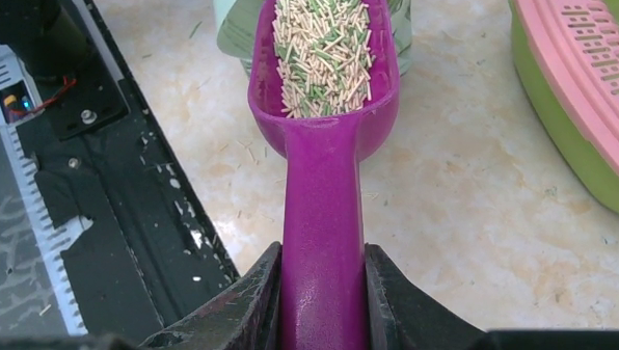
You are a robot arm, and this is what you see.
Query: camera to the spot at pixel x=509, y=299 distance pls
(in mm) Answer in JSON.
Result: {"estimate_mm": 342}
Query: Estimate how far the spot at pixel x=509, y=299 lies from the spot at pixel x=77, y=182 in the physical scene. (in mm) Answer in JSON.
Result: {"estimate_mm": 392}
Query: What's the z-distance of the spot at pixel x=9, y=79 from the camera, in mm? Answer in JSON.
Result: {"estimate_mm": 498}
